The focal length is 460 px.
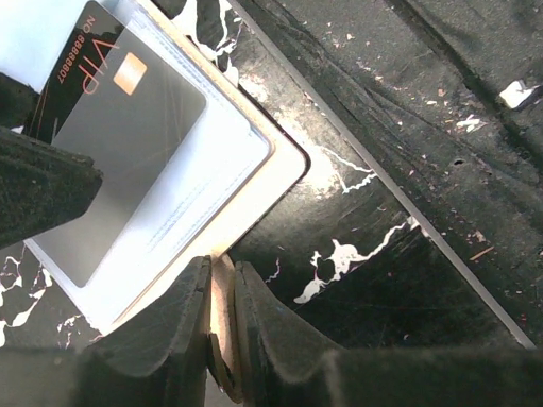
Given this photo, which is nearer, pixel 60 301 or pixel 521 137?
pixel 521 137

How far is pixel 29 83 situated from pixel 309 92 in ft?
0.33

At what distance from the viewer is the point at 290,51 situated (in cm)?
14.1

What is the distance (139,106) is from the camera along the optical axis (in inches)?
5.73

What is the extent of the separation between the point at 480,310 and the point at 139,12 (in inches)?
5.36

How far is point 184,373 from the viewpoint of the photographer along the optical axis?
0.240 feet

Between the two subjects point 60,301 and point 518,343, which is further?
point 60,301

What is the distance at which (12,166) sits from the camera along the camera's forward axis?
92 mm

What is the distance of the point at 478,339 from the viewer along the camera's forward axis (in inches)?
5.16

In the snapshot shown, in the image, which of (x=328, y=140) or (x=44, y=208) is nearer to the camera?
(x=44, y=208)

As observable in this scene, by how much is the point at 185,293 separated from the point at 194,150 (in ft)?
0.17

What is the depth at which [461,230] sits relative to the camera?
0.14m

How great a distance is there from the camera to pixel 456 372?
1.31 inches

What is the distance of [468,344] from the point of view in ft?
0.43

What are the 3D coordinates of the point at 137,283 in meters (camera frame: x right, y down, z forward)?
(-0.047, 0.028, 0.158)

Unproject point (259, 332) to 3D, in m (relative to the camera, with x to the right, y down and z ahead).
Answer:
(-0.002, 0.024, 0.086)

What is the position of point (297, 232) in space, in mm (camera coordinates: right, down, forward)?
(8, 9, 144)

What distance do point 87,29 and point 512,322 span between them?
0.16 meters

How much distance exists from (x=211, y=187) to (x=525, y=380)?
11.7 centimetres

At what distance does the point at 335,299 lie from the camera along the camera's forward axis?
14.3 centimetres

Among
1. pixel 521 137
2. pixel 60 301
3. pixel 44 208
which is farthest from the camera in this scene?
pixel 60 301

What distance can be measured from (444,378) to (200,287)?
0.288 ft

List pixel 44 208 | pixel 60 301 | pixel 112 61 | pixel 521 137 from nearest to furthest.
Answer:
1. pixel 44 208
2. pixel 521 137
3. pixel 112 61
4. pixel 60 301
